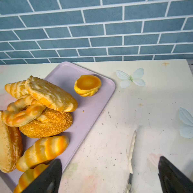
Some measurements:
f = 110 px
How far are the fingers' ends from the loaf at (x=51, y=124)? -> 251 mm
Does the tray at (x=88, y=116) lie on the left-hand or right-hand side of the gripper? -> left
